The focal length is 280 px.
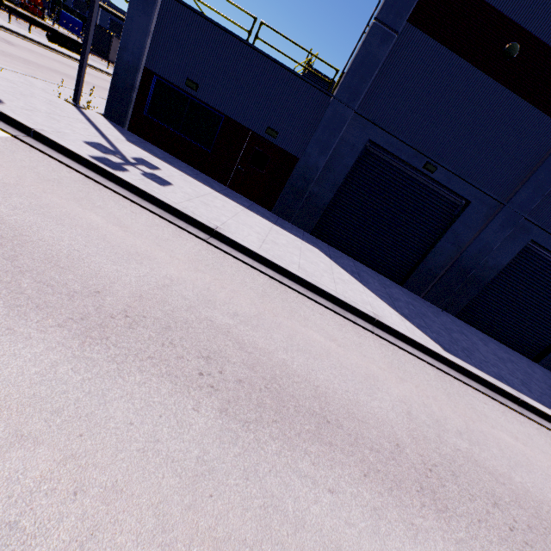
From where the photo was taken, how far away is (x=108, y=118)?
11438 mm

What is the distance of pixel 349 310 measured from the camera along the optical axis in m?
7.60

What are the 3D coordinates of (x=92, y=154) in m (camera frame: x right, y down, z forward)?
(-4.86, -3.21, 7.32)

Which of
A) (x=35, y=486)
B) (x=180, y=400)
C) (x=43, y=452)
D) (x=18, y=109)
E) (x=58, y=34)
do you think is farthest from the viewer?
(x=58, y=34)

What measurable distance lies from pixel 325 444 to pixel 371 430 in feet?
3.51

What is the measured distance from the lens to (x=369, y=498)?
10.8ft

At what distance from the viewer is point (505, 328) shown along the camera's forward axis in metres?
13.5

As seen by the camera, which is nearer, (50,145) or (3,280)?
(3,280)

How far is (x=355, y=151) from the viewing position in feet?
36.1

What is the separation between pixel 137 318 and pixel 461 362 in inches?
342

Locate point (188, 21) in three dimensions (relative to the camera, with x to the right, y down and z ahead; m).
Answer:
(-3.16, -9.28, 10.05)

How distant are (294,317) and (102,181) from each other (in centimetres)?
570

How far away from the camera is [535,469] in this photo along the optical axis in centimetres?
571

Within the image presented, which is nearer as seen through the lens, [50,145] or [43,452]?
[43,452]

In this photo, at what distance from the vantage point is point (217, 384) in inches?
140

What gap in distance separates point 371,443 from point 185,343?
3069 millimetres

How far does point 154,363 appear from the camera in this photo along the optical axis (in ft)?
11.0

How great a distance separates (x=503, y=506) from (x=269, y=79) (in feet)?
43.2

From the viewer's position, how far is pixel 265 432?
10.9 feet

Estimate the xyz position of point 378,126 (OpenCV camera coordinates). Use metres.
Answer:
(3.94, -5.69, 10.55)

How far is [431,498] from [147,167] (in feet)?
33.6

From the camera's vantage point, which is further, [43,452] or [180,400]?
[180,400]

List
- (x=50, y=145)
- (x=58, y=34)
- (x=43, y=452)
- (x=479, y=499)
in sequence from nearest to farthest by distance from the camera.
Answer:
(x=43, y=452), (x=479, y=499), (x=50, y=145), (x=58, y=34)
